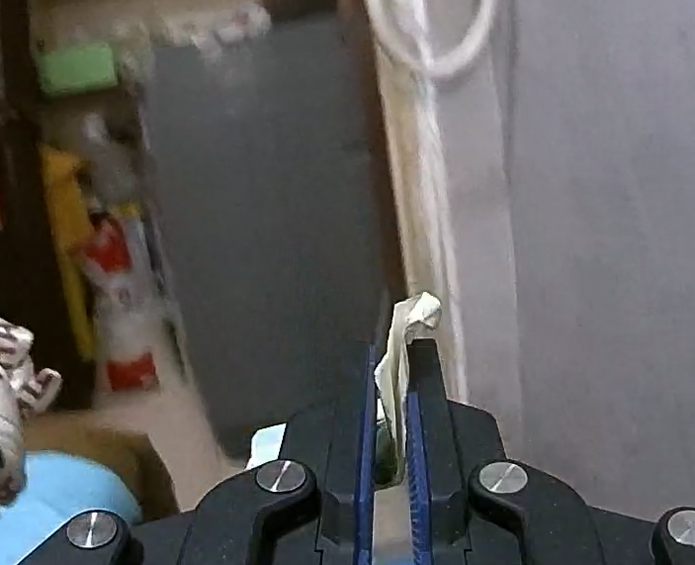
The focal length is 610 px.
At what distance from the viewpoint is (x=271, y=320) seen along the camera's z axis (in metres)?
1.21

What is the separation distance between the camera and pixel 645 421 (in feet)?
2.08

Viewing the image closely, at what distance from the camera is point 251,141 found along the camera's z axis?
1108 millimetres

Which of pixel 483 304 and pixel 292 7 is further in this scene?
pixel 292 7

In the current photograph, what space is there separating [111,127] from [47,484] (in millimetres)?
1500

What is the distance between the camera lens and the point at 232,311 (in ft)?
3.88

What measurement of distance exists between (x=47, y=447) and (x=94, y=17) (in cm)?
186.1

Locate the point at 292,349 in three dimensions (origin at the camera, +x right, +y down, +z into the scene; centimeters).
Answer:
(-11.3, 13.8, 123.5)

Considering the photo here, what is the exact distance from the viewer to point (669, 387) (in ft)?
1.91

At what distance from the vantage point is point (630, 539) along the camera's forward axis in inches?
2.77

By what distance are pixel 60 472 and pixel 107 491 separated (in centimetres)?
2.8

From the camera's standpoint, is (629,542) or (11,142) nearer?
(629,542)

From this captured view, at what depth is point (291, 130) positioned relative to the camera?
1.13m

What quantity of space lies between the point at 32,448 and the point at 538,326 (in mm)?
688

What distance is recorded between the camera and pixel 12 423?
0.14 metres

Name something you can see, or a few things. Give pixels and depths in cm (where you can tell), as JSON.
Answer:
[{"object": "flat folded wrapper", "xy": [408, 332], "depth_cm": 12.4}, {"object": "open doorway", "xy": [149, 36]}]

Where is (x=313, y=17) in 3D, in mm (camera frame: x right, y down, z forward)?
(-77, -568, 1221)

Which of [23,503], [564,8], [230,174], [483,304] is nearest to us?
[23,503]
